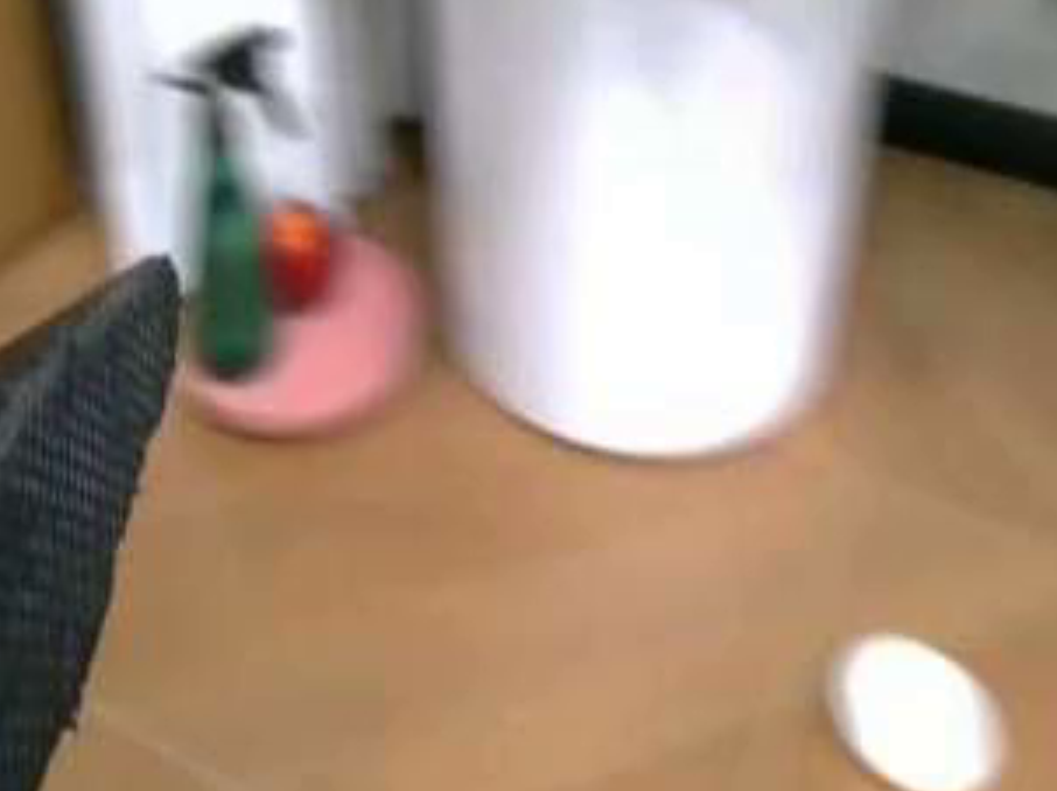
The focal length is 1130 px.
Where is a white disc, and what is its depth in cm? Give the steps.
Pixel: (915, 715)
Edges: (877, 775), (952, 661)
Span in pixels = √((952 − 877)² + (775 − 661)²) = 136 px
Physical span ≈ 8.3 cm
Depth = focal length × physical span / span in pixels = 1130 × 8.3 / 136 = 69.0 cm
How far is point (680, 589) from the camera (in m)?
0.80
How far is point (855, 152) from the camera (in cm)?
88.2
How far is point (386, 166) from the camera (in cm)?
119.1
